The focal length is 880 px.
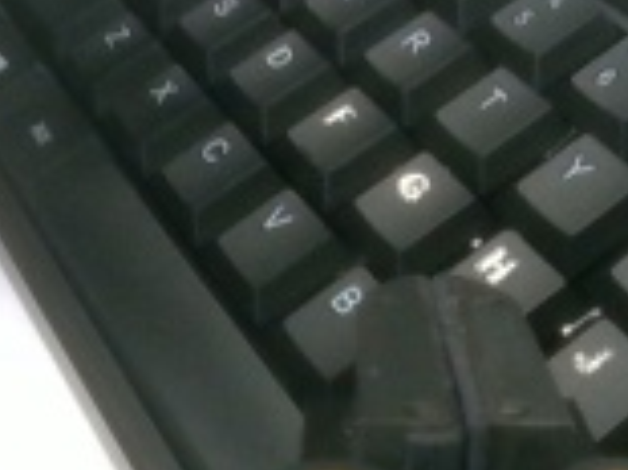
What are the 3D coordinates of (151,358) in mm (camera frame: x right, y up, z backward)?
(-23, -18, -128)

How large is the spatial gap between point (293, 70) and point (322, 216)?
0.028 meters

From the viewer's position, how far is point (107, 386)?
0.131 meters

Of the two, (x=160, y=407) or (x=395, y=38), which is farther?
(x=395, y=38)

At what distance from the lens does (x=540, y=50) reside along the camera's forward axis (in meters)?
0.139

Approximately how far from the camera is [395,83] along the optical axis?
0.470ft

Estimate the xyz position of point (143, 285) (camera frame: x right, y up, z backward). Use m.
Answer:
(-0.026, -0.008, -0.135)

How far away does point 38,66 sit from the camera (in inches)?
6.64

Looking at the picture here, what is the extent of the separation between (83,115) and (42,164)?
12 millimetres

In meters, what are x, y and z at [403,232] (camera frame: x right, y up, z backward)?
(0.013, 0.000, -0.126)

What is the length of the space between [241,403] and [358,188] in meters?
0.038

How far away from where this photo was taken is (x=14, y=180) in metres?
0.155

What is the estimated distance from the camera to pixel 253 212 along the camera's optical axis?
0.445 feet

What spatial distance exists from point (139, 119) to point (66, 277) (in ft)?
0.099

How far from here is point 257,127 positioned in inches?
5.84

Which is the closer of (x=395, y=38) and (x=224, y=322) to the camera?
(x=224, y=322)

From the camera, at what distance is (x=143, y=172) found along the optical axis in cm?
15.0

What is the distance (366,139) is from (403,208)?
0.050 feet

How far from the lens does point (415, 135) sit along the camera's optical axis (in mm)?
141

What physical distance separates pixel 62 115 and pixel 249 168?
0.040 metres
